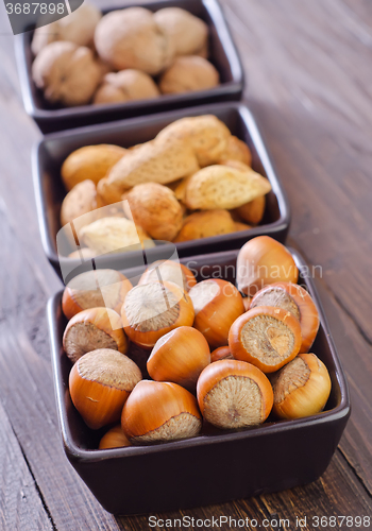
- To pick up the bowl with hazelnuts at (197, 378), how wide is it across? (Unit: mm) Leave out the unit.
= 82
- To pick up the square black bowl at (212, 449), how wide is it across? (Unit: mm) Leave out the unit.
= 81
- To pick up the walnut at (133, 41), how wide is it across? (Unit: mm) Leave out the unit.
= 36
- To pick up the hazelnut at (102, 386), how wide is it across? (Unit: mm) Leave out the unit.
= 18
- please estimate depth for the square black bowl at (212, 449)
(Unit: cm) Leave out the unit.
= 21.5
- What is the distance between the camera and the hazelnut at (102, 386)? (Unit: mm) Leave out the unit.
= 222
